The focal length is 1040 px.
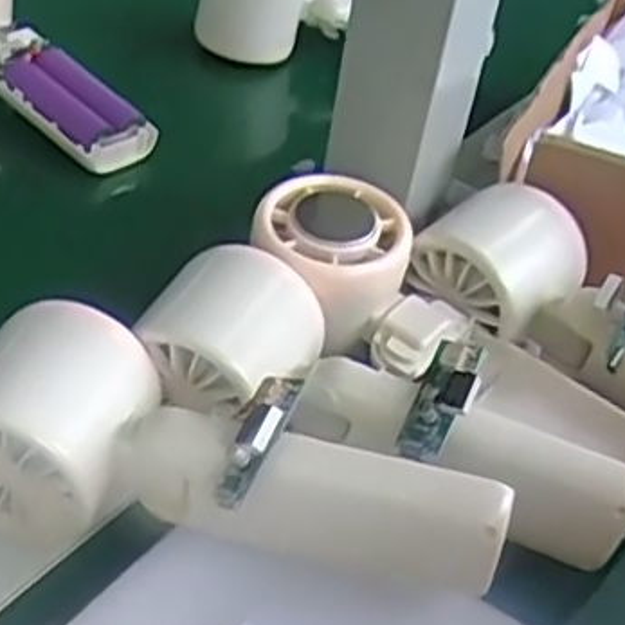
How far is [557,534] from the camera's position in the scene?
0.322 meters

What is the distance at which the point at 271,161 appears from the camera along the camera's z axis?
0.663 metres

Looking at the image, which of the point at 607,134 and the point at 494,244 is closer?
the point at 494,244

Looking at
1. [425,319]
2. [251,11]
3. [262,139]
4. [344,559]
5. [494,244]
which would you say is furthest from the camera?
[262,139]

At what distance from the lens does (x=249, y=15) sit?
58.0 cm

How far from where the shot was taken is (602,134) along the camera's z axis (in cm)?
48.0

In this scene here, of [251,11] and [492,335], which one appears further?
[251,11]

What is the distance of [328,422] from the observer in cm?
33.1

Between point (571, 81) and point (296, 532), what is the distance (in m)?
0.293

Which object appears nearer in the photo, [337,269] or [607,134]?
[337,269]

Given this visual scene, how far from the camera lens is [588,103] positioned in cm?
51.6

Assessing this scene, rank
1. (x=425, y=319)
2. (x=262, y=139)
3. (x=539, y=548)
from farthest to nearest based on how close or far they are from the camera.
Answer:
(x=262, y=139) → (x=425, y=319) → (x=539, y=548)

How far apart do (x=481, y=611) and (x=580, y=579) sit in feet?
0.139

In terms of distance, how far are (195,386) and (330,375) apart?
4.3 centimetres

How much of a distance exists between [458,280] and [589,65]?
6.84 inches

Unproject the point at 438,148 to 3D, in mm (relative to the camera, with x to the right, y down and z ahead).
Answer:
(49, -64, 425)

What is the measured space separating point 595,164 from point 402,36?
8.5 cm

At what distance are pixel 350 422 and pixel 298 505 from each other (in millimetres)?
44

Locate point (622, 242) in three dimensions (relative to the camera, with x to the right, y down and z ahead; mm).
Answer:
(120, -27, 418)

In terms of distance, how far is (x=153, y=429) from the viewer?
29.6cm

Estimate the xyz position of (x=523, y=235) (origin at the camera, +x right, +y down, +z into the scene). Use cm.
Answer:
(8.0, -2.9, 41.1)

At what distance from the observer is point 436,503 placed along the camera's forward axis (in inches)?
11.02

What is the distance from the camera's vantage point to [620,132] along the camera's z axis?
48.7 centimetres
